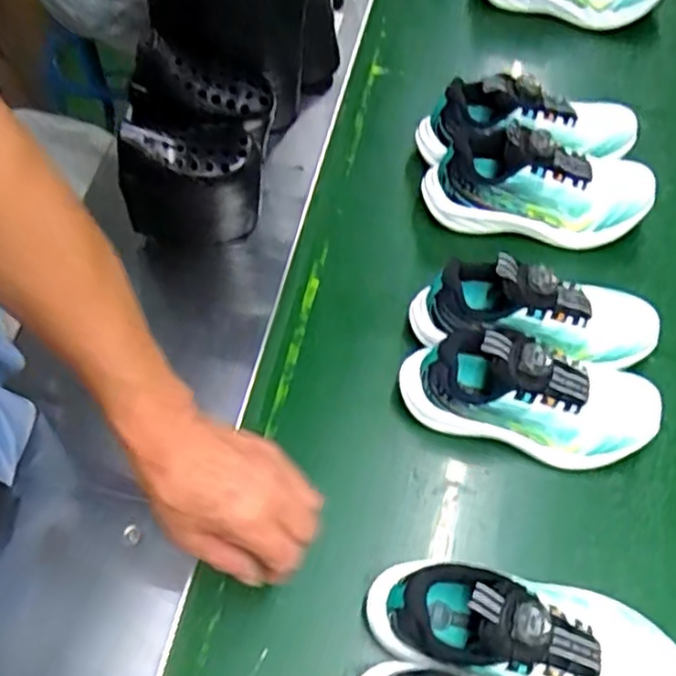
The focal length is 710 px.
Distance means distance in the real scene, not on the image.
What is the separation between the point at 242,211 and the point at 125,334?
0.29 meters

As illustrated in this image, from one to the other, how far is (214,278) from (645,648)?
1.698 ft

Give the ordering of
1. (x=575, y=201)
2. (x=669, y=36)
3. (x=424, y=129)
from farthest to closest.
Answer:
(x=669, y=36) → (x=424, y=129) → (x=575, y=201)

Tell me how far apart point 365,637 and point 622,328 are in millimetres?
356

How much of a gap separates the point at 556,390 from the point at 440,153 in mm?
324

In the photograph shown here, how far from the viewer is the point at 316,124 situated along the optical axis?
82.1 cm

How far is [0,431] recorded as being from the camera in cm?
55.1

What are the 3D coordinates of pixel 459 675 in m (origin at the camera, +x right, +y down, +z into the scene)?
(0.085, 0.237, 0.498)

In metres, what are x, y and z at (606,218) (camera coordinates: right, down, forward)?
(0.277, -0.123, 0.732)

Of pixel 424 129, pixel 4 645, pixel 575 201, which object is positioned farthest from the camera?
pixel 424 129

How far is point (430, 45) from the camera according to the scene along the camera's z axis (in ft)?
3.06

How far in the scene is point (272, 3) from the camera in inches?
24.22

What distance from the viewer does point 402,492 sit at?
0.64 m

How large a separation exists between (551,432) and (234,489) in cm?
30.2

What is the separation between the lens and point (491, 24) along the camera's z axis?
95.7cm

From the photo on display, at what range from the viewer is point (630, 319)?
659 millimetres

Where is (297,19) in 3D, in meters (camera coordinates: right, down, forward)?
(-0.036, -0.282, 0.629)

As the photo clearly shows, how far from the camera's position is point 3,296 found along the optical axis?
0.43 meters

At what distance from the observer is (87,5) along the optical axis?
1.12 metres

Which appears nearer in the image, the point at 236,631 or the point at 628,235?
the point at 236,631

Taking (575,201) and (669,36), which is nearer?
(575,201)

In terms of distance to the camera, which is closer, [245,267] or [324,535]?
[324,535]

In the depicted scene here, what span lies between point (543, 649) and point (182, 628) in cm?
28.4
